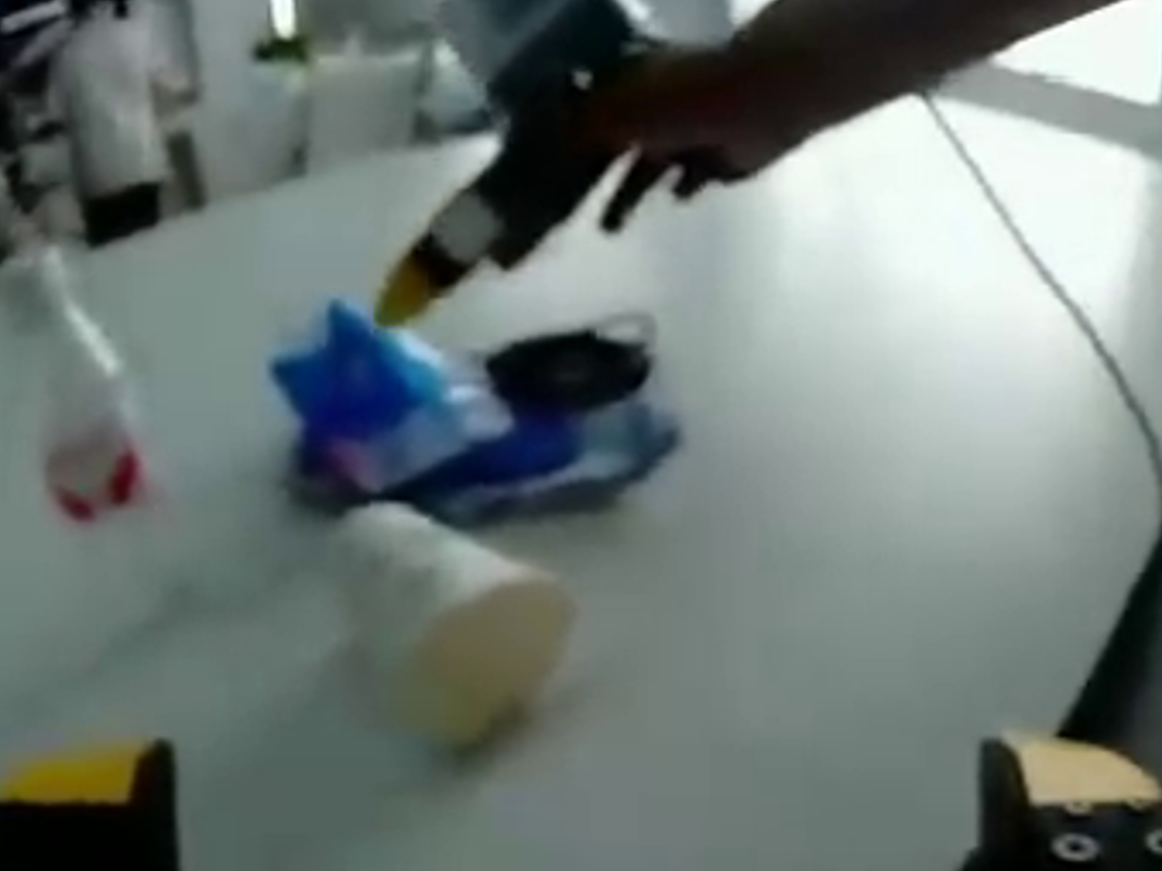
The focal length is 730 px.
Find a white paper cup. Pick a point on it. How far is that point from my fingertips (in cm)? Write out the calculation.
Where the fingertips would meet: pixel (553, 726), depth ≈ 12.4 cm
White paper cup: pixel (457, 625), depth ≈ 22.6 cm
Forward = object depth - fingertip depth = 22.6 - 12.4 = 10.2 cm
Right of the fingertips ≈ -3.3 cm
Down from the fingertips ≈ 0.7 cm
Straight-line distance = √(forward² + right² + down²) = √(10.2² + (-3.3)² + 0.7²) = 10.7 cm
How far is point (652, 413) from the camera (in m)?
0.378
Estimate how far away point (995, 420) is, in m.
0.399
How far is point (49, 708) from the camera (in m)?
0.254
